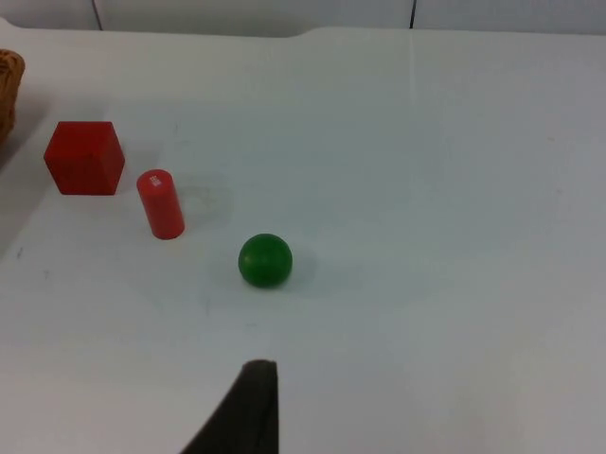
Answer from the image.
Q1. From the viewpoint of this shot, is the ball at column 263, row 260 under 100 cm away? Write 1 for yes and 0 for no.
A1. 1

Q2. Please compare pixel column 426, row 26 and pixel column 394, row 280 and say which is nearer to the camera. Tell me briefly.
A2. The closer one is pixel column 394, row 280.

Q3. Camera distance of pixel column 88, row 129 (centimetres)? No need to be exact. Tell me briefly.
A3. I'd estimate 53 cm.

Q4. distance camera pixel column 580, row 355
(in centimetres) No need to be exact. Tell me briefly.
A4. Somewhere near 43 cm.

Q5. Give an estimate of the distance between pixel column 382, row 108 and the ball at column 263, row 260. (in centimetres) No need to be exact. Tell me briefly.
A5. It comes to 27 cm.

